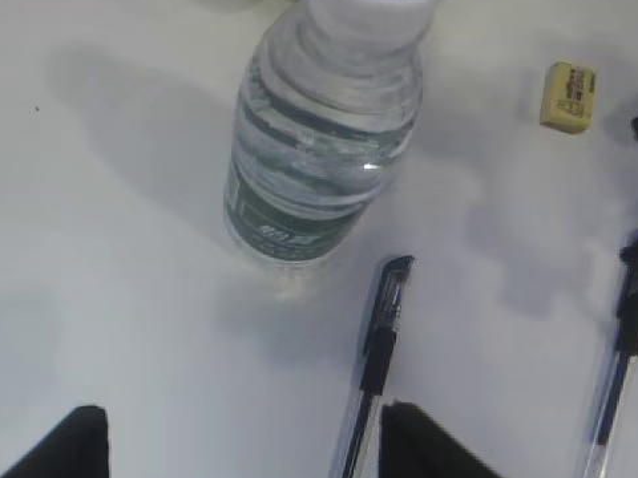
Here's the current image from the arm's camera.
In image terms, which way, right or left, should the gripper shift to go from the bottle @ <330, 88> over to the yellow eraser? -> Right.
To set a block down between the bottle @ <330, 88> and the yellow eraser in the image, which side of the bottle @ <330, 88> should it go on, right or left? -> Right.
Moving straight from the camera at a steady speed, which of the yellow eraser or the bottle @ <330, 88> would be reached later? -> The yellow eraser.
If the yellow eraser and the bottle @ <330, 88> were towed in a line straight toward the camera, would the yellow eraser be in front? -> No.
